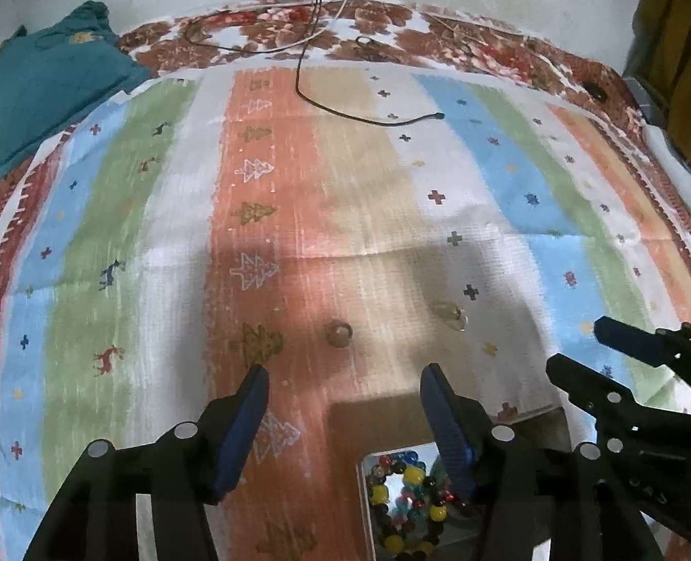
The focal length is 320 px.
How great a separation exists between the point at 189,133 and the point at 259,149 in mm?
110

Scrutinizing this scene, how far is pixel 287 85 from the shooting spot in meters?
0.419

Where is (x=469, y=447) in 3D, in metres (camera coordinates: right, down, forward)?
(0.033, 0.043, 0.070)

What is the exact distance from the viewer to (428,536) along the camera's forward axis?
0.164 meters

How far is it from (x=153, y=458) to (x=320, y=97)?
466 mm

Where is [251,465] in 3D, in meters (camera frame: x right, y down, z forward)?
(-0.063, 0.123, 0.179)

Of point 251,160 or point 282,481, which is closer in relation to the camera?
point 282,481

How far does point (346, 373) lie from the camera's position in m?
0.228

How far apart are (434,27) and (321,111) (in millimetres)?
527

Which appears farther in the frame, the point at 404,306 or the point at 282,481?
the point at 404,306

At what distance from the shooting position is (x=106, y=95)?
38.7cm

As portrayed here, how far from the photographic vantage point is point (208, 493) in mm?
59

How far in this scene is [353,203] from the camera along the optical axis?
310 mm

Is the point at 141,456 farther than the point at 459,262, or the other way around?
the point at 459,262

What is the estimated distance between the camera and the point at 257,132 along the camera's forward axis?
354 mm

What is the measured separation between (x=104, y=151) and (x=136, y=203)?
0.161 m

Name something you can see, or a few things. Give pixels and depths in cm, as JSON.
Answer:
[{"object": "striped cloth", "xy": [354, 221], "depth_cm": 29.9}]

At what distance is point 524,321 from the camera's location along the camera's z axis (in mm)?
263
